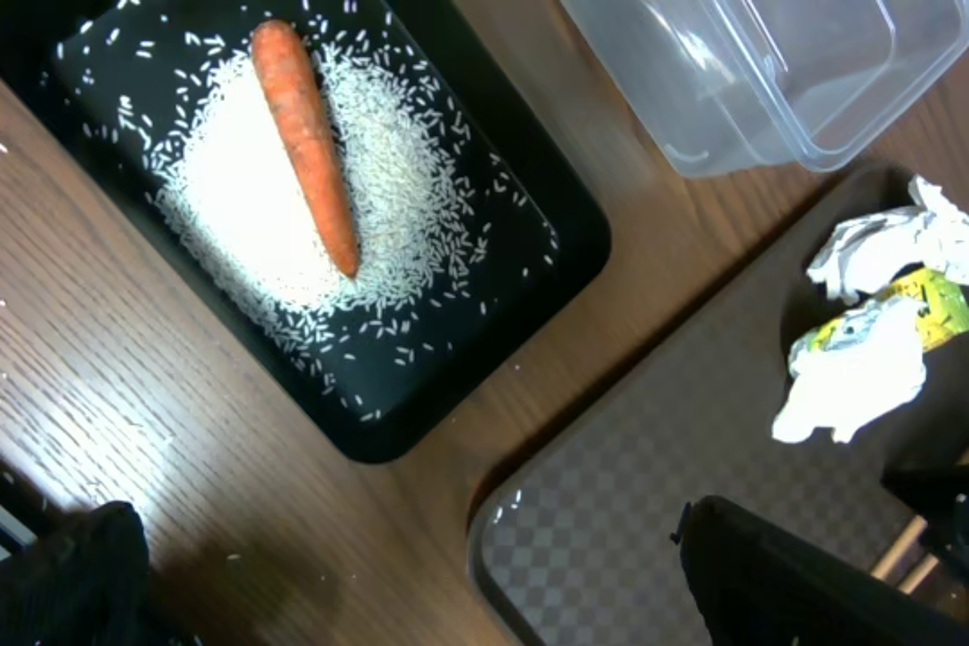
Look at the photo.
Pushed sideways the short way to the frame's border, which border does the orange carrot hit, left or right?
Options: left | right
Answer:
left
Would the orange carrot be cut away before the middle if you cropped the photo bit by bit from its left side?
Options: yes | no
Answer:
yes
